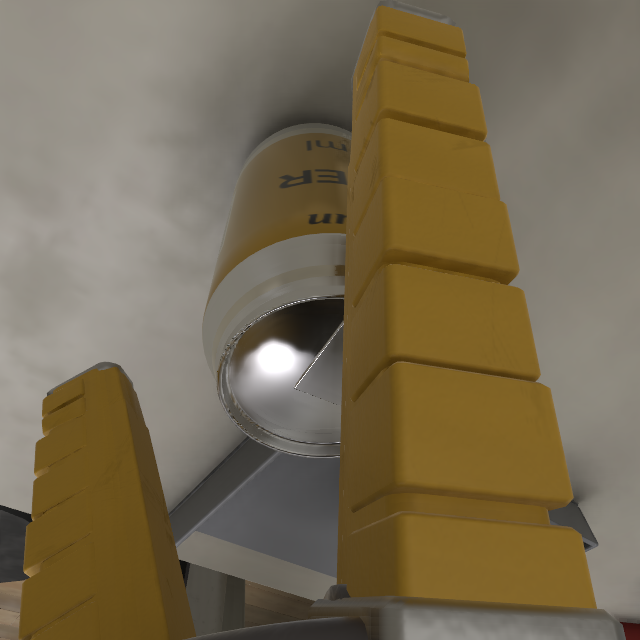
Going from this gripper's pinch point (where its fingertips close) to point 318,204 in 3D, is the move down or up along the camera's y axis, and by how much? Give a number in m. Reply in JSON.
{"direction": "up", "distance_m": 0.030}

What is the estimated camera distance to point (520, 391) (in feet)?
0.155

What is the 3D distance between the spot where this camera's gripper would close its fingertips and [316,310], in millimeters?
34

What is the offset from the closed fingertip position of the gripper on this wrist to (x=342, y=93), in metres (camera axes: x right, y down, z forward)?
(0.010, -0.090, 0.051)

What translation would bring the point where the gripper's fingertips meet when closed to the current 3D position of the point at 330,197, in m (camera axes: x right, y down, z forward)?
(0.004, -0.033, -0.013)

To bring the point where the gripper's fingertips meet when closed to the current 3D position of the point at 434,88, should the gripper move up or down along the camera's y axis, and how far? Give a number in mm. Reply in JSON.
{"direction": "up", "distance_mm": 35}

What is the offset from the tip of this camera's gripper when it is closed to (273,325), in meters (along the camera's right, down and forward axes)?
(-0.009, 0.001, -0.032)

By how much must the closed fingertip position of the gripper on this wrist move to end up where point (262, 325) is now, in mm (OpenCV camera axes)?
(-12, 1, -32)

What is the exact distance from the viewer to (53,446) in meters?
0.117

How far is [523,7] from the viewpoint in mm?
177

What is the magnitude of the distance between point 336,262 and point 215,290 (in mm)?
32

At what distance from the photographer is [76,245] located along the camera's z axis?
0.740 feet

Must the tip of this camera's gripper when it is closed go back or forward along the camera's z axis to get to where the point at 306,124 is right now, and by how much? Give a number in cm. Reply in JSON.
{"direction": "forward", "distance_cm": 4.4}

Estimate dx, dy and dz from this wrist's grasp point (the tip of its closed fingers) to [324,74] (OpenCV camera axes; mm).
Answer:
(3, -95, 46)

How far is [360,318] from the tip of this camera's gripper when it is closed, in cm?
8.2

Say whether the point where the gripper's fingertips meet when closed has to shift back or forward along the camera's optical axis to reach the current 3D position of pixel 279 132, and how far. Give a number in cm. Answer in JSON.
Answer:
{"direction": "forward", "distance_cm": 4.4}

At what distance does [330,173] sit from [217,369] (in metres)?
0.068

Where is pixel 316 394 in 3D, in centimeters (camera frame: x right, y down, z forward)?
(-0.1, 1.9, 12.2)

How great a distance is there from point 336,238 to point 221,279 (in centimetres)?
3.0

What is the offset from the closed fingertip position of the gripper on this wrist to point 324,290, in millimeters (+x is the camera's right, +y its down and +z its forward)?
(2, -7, -38)
